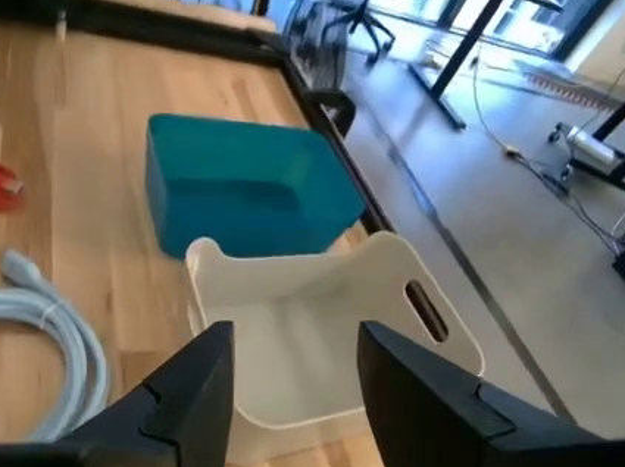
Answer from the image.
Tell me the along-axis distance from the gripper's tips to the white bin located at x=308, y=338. 0.246 metres.
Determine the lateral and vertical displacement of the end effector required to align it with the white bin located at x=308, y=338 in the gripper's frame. Right 0.030 metres; down 0.143 metres.
